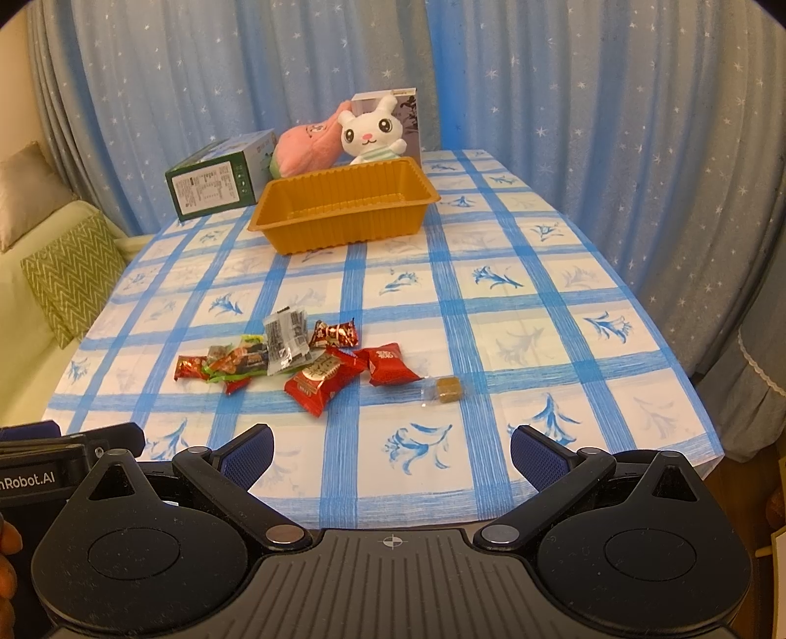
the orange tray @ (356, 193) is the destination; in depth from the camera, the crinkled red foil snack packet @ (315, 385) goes farther
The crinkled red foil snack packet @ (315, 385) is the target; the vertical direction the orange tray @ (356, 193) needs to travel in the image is down.
